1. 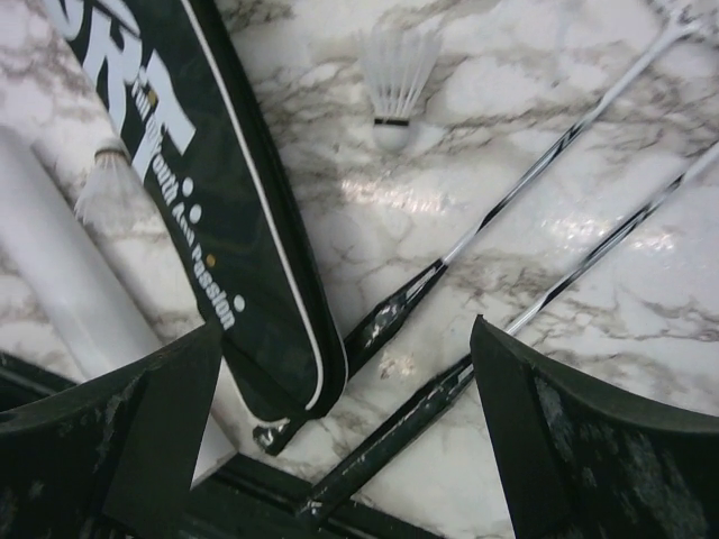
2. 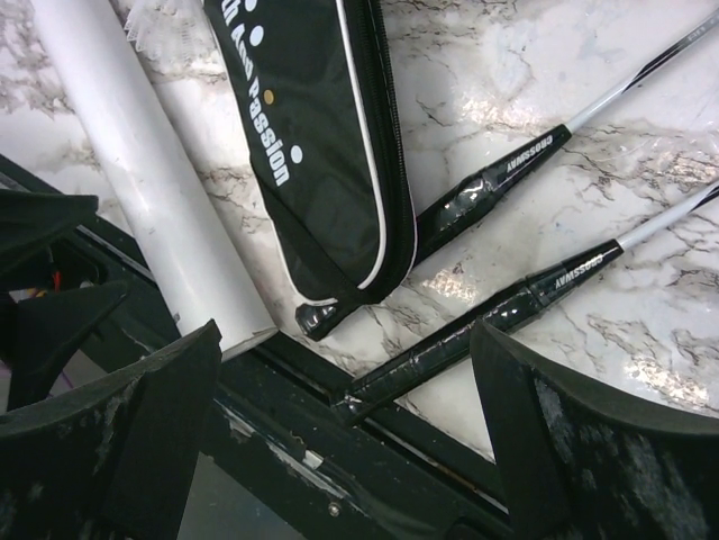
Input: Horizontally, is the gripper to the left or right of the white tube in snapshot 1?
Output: Right
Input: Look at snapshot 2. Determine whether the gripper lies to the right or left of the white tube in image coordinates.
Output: Right
